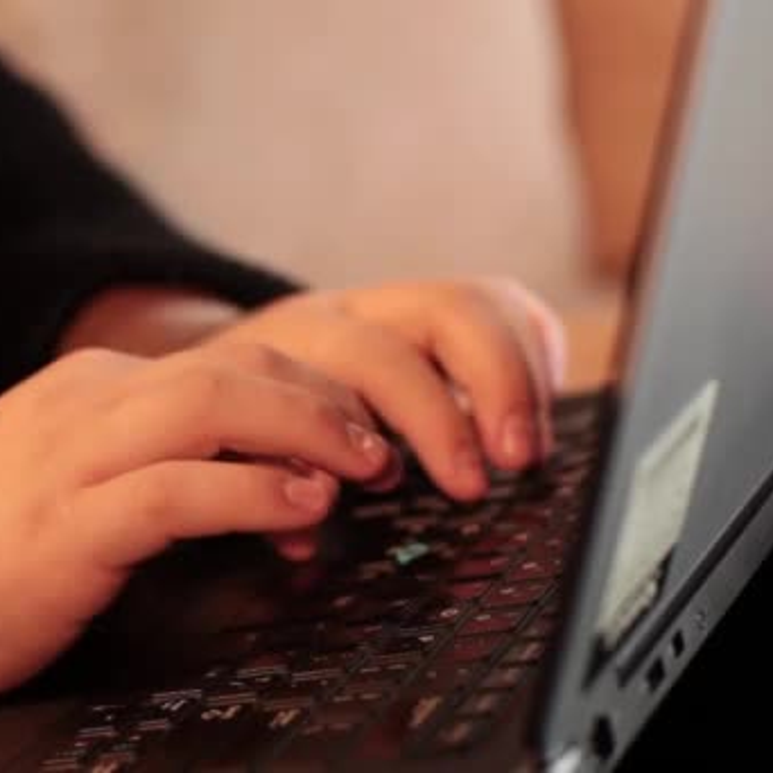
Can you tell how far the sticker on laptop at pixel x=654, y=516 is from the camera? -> About 0.569 meters.
